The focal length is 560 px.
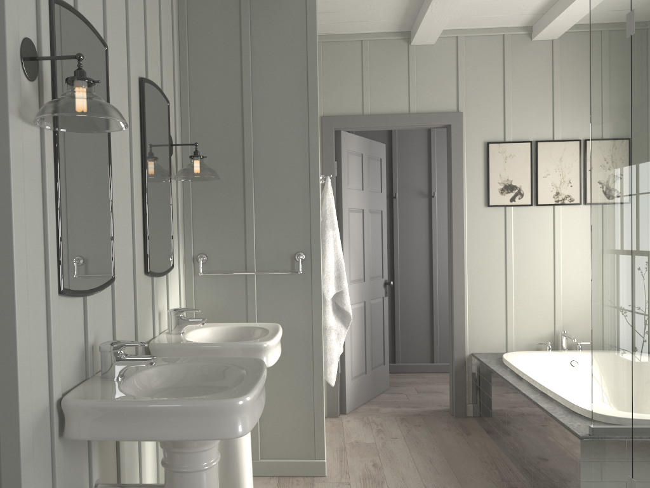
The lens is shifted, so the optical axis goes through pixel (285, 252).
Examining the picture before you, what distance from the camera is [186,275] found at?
3.12 meters

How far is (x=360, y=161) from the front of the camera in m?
4.38

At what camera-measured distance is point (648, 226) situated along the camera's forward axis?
1.95 meters

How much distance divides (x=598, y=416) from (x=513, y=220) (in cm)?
195

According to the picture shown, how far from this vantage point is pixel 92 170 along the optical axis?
5.97ft

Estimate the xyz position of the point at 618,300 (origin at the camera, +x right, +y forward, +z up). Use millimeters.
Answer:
(1280, 2158, -185)

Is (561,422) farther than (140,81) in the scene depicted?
Yes

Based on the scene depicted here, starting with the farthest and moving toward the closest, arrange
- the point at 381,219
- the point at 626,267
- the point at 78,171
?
1. the point at 381,219
2. the point at 626,267
3. the point at 78,171

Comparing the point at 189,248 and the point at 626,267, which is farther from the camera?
the point at 189,248

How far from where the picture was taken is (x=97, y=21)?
75.9 inches

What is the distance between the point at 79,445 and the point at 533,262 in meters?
3.37

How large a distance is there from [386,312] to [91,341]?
3.35 m

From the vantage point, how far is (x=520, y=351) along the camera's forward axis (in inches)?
159

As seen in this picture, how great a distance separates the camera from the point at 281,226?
3093 mm

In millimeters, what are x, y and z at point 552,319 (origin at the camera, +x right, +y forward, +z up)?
(1914, 4026, -481)

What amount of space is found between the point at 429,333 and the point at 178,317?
340 cm

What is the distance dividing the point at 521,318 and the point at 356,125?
183 cm

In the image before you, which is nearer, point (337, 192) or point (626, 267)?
point (626, 267)

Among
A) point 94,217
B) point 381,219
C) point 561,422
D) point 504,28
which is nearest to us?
point 94,217

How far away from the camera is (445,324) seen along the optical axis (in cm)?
537

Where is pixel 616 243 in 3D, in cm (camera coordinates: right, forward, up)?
(128, 217, 4)

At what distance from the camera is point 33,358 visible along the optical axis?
1.45 meters

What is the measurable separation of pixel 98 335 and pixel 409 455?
7.36ft
